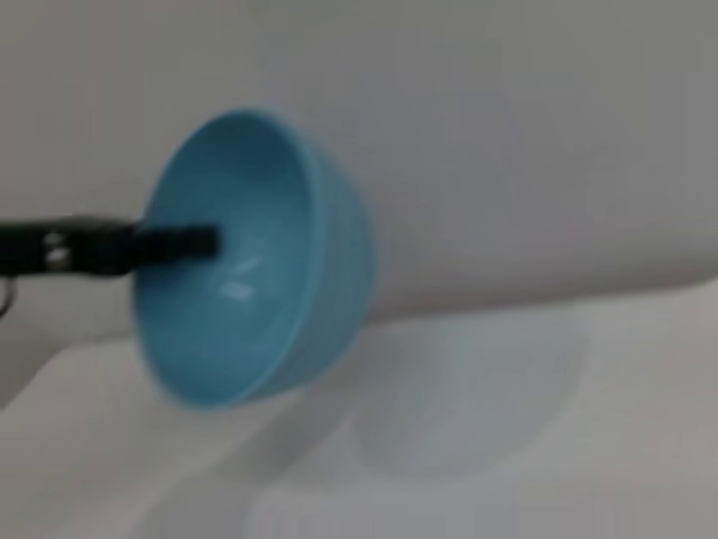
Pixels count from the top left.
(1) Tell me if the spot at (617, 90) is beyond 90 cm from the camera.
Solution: No.
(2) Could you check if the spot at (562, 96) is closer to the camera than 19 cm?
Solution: No.
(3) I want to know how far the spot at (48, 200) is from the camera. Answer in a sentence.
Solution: The estimated depth of the spot at (48, 200) from the camera is 66.0 cm.
